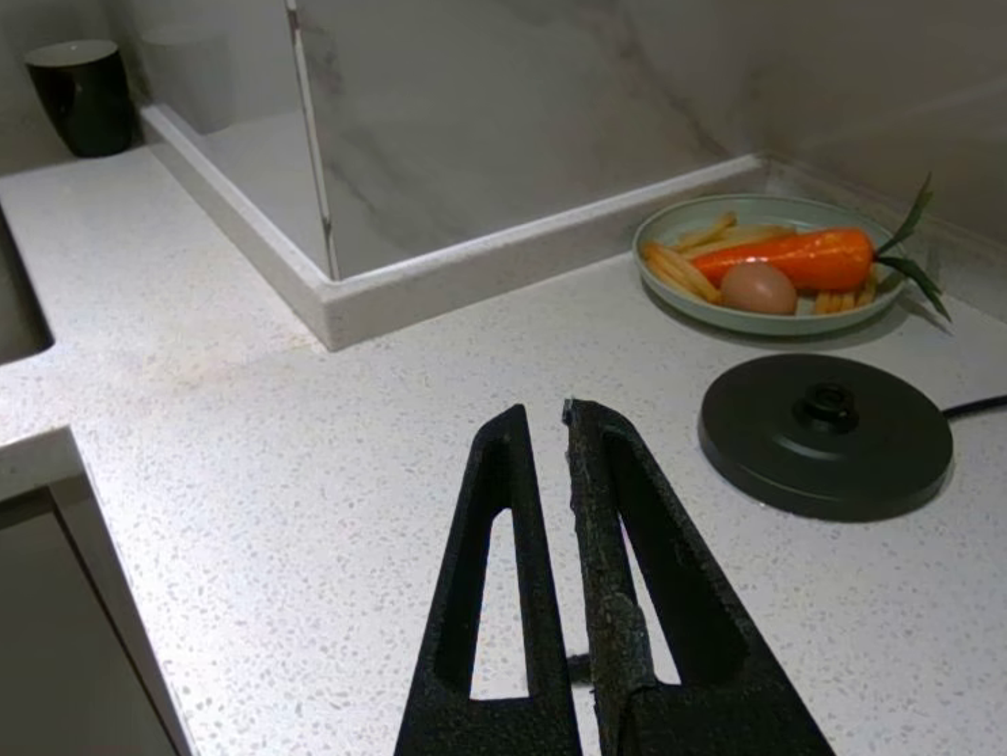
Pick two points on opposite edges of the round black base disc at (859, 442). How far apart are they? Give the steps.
Physical span ≈ 13.1 cm
Edge pixels: (701, 416), (951, 458)
Span in pixels = √((951 − 701)² + (458 − 416)²) = 254 px
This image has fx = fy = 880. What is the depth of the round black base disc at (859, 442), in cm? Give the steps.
Depth = focal length × physical span ÷ span in pixels = 880 × 13.1 ÷ 254 = 45.4 cm
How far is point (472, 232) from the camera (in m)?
0.610
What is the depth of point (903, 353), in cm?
55.4
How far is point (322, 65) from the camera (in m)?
0.496
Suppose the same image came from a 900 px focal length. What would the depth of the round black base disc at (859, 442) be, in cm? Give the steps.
Depth = focal length × physical span ÷ span in pixels = 900 × 13.1 ÷ 254 = 46.4 cm
